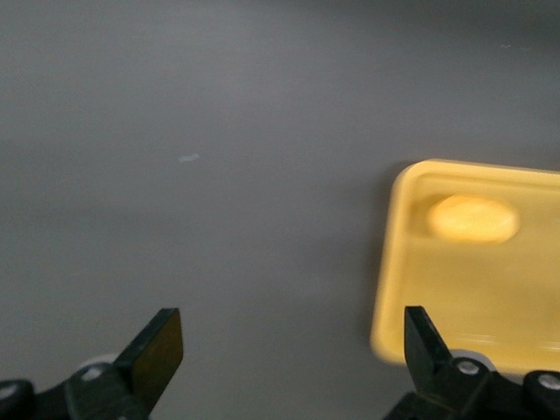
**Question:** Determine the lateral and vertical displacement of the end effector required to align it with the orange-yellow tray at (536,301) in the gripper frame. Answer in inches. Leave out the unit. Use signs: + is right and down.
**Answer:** +11.6, +4.5

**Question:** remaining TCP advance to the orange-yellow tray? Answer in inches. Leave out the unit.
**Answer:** 12.6

